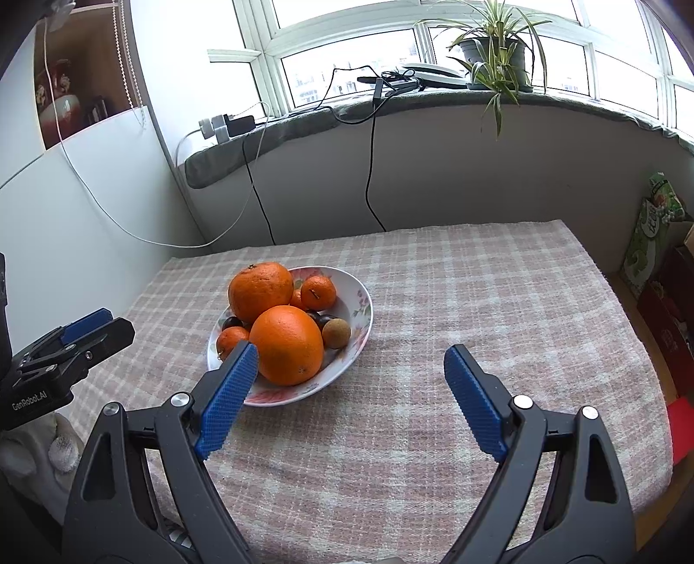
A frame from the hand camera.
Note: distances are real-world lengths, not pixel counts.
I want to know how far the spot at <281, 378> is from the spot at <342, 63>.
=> Around 1283mm.
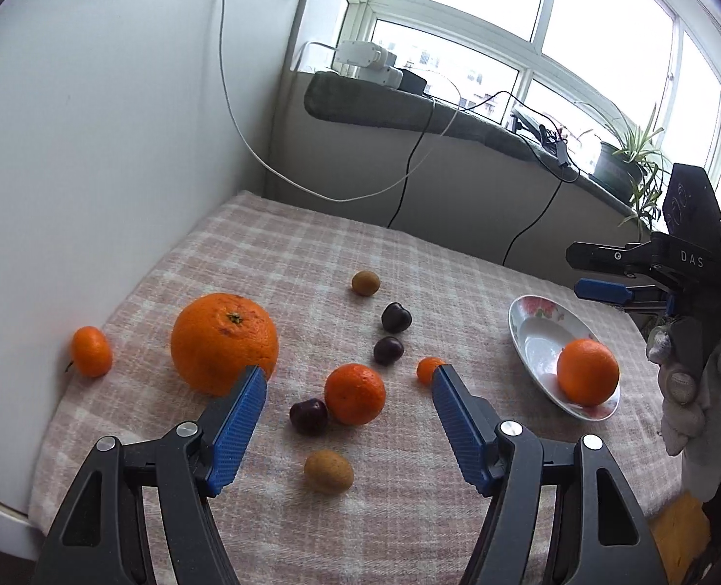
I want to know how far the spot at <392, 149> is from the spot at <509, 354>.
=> Around 367mm.
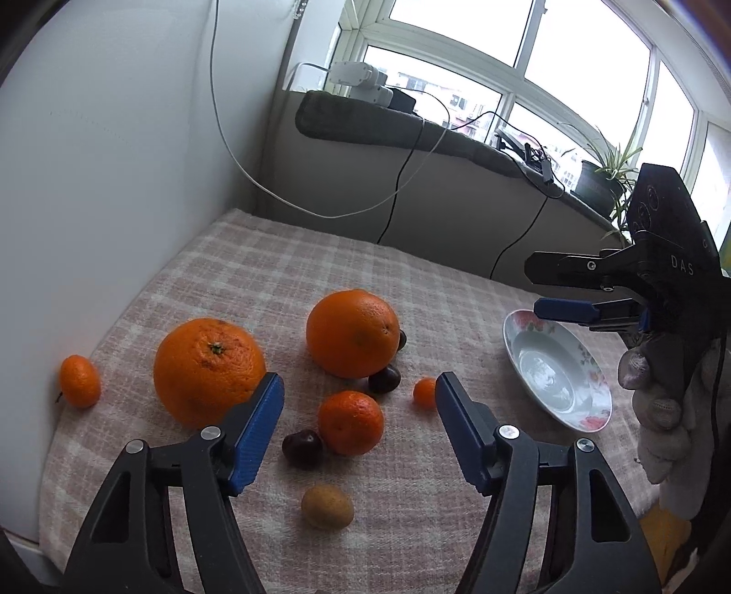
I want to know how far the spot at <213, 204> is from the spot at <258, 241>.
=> Around 93mm.
